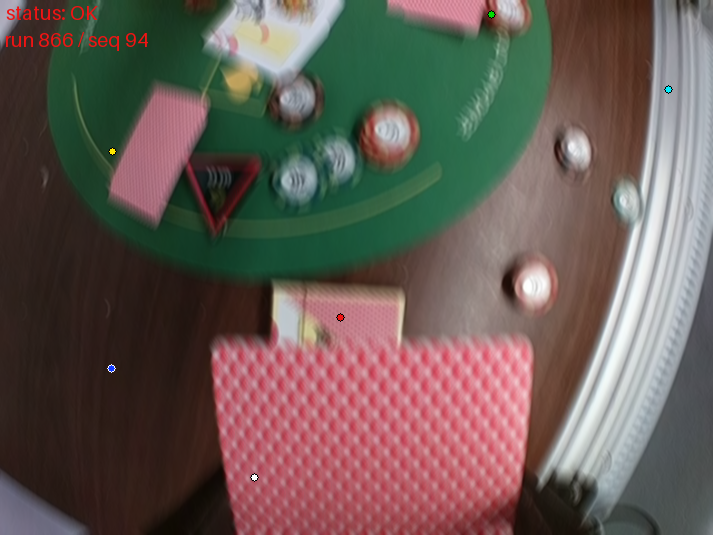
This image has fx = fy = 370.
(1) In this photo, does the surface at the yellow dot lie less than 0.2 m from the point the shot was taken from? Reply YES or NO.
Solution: NO
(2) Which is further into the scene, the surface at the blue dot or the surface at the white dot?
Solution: Of the pair the surface at the blue dot and the surface at the white dot, the one farther out is the surface at the blue dot.
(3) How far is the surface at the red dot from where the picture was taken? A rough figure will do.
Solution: In this image, the depth of the surface at the red dot is roughly 0.25 m.
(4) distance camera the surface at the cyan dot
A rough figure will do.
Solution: Seen from the camera, the surface at the cyan dot lies at a depth of 0.28 m.
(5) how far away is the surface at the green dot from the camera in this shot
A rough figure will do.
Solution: Relative to the camera, the surface at the green dot sits at a depth of 0.25 m.
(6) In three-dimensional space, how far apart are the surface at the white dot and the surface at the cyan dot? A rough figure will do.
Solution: The surface at the white dot and the surface at the cyan dot are 0.48 m apart.
